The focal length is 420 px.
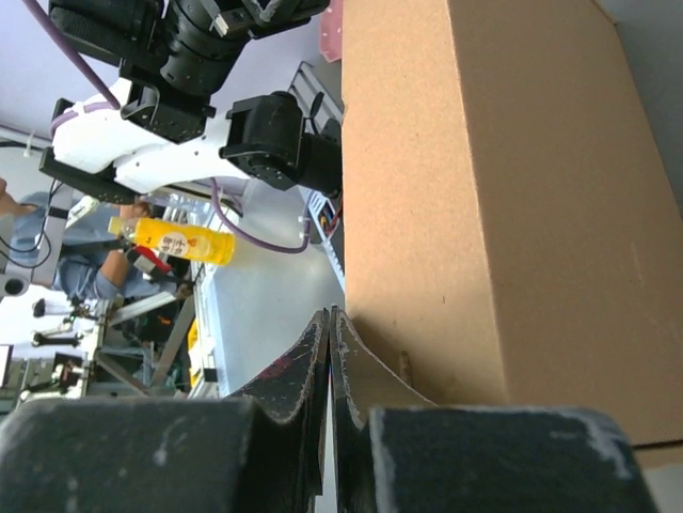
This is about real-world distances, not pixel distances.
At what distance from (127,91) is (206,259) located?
0.472 metres

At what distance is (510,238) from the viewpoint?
0.119 meters

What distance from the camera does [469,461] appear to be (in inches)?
1.21

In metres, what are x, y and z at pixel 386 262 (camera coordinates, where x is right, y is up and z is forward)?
(0.016, -0.001, 0.145)

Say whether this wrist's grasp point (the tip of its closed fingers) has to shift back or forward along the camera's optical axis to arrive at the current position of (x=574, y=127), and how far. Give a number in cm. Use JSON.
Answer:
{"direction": "forward", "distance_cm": 2.4}

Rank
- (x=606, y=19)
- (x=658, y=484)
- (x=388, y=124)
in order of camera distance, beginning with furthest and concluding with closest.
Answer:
(x=606, y=19) > (x=658, y=484) > (x=388, y=124)

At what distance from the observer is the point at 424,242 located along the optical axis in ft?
0.431

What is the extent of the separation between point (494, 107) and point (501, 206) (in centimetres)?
3.8

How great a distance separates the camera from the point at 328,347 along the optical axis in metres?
0.113

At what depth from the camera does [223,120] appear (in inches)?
17.85

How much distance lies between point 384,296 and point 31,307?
124.13 inches

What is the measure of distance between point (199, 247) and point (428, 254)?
2.388 feet

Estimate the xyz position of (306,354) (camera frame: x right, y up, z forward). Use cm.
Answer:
(-0.8, -2.2, 10.0)

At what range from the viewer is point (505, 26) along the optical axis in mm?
161

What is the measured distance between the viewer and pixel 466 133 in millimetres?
123

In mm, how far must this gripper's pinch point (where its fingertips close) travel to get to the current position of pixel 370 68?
103

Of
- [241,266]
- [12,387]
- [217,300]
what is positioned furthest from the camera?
[12,387]

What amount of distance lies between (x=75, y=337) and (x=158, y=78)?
283.4cm

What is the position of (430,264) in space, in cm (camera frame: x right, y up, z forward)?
(2.7, -0.1, 12.7)

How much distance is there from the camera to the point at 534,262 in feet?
0.400

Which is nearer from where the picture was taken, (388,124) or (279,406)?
(279,406)

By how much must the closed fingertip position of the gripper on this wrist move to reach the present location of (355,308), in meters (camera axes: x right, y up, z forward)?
(0.009, 0.002, 0.007)

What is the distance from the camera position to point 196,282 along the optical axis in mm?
1036

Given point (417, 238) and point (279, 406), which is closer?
point (279, 406)

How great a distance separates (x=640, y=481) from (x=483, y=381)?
0.077 m

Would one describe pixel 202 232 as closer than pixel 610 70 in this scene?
No

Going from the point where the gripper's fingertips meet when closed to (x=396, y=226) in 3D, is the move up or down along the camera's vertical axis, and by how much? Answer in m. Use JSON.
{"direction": "up", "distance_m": 0.032}
